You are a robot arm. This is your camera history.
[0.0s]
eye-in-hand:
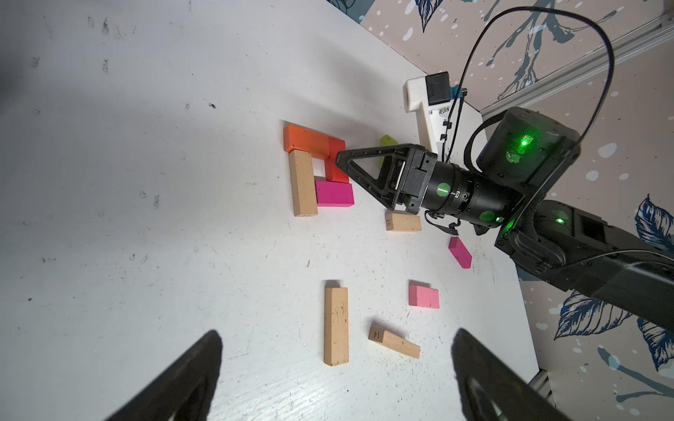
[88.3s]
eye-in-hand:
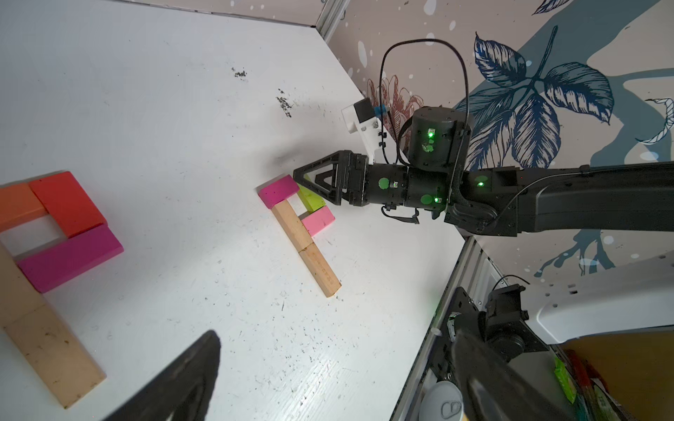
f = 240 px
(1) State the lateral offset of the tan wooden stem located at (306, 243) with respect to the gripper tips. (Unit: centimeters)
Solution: left: 4.2
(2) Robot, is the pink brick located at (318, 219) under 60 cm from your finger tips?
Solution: Yes.
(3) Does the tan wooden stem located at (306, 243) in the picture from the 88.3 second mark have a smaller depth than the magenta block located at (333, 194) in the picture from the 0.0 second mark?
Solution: No.
